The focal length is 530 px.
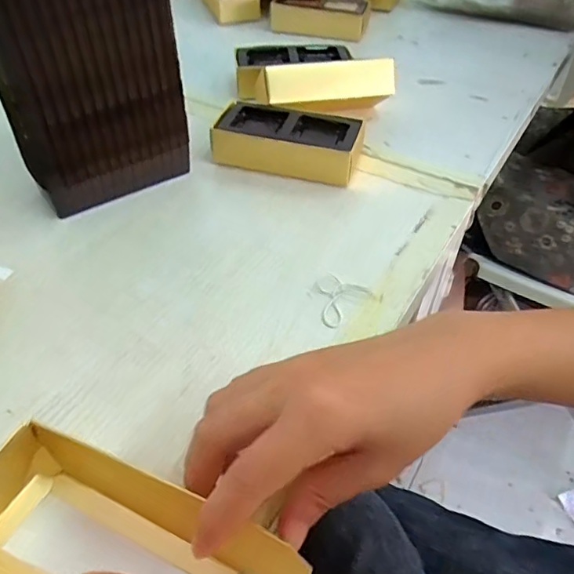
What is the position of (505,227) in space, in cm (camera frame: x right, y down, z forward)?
(31.5, -8.6, 76.7)

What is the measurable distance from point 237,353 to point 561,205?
2.032 ft

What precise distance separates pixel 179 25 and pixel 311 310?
501 millimetres

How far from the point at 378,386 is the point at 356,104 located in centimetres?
33.4

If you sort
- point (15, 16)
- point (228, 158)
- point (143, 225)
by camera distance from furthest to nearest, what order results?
1. point (228, 158)
2. point (143, 225)
3. point (15, 16)

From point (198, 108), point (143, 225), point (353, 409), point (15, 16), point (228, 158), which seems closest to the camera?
point (353, 409)

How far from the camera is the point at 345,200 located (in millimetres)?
403

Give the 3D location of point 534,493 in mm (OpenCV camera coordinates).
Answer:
(462, 385, 991)

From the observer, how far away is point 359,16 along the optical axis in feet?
2.025

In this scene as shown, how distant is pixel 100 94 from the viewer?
346mm

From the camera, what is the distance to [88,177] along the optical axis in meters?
0.377

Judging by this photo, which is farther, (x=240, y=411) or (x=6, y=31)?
(x=6, y=31)

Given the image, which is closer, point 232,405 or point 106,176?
point 232,405

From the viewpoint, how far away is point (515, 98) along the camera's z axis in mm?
532

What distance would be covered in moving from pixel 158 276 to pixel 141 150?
105 millimetres

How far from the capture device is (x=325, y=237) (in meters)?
0.374

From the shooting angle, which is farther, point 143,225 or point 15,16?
point 143,225

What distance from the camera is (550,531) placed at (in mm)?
956

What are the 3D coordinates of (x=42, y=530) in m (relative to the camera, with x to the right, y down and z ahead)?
(-0.105, 0.105, 0.228)

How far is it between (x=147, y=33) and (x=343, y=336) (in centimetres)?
23.2

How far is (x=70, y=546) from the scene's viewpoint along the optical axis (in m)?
0.226

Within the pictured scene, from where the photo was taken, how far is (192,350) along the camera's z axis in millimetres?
302

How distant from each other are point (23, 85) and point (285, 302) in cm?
20.4
